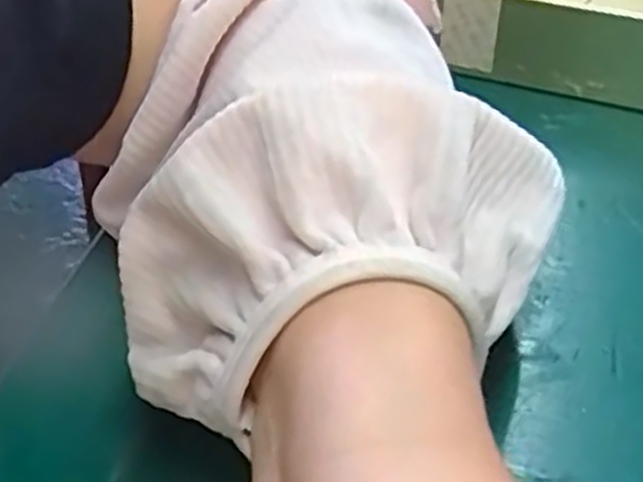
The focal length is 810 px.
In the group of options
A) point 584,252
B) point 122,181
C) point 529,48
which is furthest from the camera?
point 529,48

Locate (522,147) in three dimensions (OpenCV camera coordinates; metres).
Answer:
(0.054, -0.025, 0.219)

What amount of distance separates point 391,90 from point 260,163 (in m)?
0.037

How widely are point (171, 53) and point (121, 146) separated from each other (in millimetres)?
34

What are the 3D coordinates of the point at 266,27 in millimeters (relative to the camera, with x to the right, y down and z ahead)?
(-16, -63, 248)

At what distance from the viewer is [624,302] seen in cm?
27.4

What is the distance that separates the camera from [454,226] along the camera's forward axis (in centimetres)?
18.8

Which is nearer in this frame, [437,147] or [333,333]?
[333,333]

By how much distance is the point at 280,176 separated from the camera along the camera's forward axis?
0.190 m

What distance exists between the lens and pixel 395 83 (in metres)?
0.203

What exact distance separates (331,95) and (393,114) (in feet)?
0.052

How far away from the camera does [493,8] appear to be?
1.154ft

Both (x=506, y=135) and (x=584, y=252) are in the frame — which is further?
(x=584, y=252)

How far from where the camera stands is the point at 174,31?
0.815ft

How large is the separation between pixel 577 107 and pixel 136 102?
20.4cm

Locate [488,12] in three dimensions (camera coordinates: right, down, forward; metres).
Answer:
(0.071, -0.096, 0.352)

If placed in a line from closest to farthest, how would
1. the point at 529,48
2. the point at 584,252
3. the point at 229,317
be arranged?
1. the point at 229,317
2. the point at 584,252
3. the point at 529,48

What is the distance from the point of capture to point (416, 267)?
6.77 inches

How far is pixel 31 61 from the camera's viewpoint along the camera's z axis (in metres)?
0.231

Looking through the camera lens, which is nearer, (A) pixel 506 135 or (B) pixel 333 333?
(B) pixel 333 333

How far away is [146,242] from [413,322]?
0.283ft

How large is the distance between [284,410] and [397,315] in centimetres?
3.0

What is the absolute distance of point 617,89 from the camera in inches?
13.94
